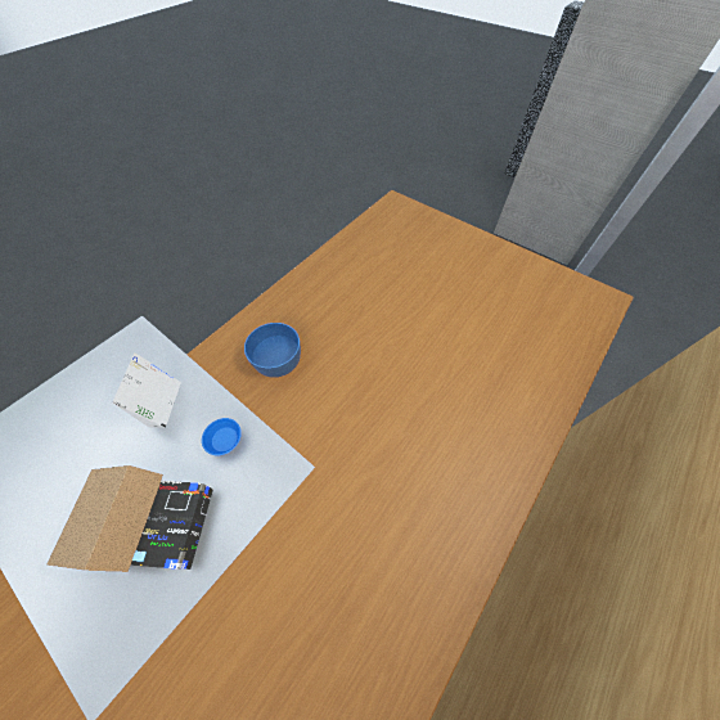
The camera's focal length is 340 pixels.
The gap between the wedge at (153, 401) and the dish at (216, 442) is 0.07 m.
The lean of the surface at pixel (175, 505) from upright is 90°.
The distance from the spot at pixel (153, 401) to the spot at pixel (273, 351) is 0.18 m.
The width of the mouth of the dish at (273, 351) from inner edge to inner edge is 0.08 m.
